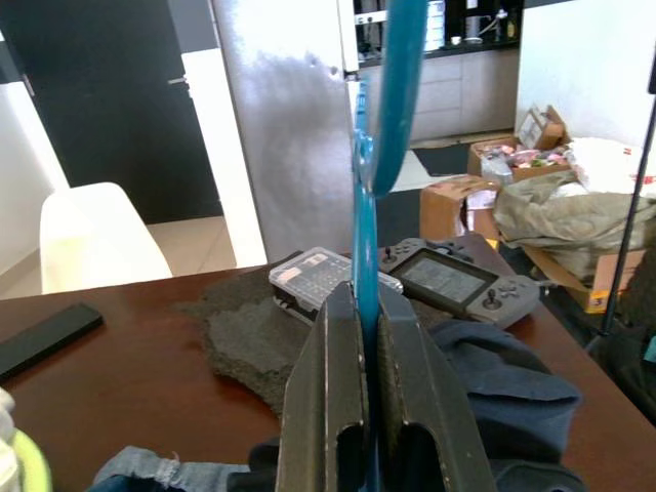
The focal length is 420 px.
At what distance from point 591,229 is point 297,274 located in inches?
48.77

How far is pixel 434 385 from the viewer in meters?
0.071

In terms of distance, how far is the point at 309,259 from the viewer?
52.9cm

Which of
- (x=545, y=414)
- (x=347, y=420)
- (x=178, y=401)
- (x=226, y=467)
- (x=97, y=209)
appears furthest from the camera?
(x=97, y=209)

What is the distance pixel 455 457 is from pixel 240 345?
0.426 meters

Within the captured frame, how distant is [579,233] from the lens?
4.488ft

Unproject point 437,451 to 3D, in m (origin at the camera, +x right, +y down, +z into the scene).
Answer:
(0.016, 0.031, 0.061)

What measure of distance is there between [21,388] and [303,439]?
569 millimetres

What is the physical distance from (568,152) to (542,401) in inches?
64.88

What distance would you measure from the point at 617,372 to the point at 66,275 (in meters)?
1.231

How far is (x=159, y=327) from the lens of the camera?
55.7 centimetres

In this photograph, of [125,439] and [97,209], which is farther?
[97,209]

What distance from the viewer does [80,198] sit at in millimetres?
1102

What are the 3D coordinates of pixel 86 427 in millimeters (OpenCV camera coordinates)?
(-243, 187, 417)

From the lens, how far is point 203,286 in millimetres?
638

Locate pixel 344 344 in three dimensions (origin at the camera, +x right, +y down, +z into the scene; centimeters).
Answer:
(0.3, 1.9, 7.8)

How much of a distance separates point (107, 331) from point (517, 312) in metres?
0.524

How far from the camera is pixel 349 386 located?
0.229ft

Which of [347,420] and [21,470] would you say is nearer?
[347,420]

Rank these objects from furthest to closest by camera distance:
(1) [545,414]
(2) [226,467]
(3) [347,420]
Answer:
1. (2) [226,467]
2. (1) [545,414]
3. (3) [347,420]

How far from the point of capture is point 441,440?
0.062 metres

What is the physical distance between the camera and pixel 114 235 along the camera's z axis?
1.132 metres

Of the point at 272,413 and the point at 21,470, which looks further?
the point at 272,413
